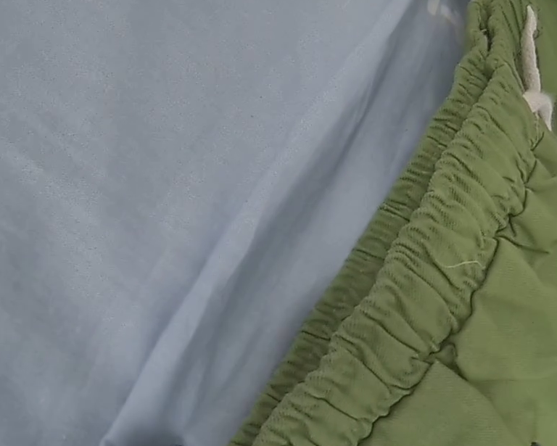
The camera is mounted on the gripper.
**Is pixel [420, 101] nearer to the camera than pixel [514, 158], or the other way round?
A. pixel [514, 158]
B. pixel [420, 101]**
A

**Where along the depth axis is pixel [490, 189], counting from the camera?
A. 217 mm
B. 102 mm**
B

**How much distance lies between pixel [490, 189] and pixel [514, 158], point to point?**
17 mm.

**what depth is pixel [56, 286] at
A. 37 mm
B. 54 mm
C. 78 mm**
C

**How far off is pixel [420, 101] from pixel [516, 142]?
A. 186 mm
B. 51 mm
C. 26 mm
D. 97 mm**
B

**Judging from the image, how far is pixel [56, 286] from pixel [180, 222]?
A. 32 mm
B. 70 mm
C. 150 mm**
A

**More than 40 mm between the camera and pixel [180, 222]?
A. No
B. Yes**
B

